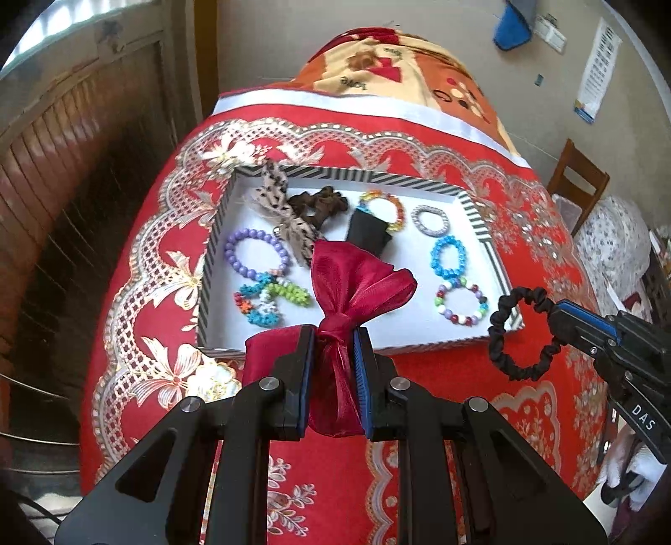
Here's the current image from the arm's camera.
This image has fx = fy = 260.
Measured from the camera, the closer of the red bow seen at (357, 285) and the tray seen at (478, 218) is the red bow.
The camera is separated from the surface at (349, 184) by 13 inches.
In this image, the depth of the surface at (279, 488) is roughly 6 inches.
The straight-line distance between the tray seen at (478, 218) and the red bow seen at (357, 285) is 11 inches.
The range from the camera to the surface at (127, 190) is 15 inches.
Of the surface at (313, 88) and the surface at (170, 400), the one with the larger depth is the surface at (313, 88).
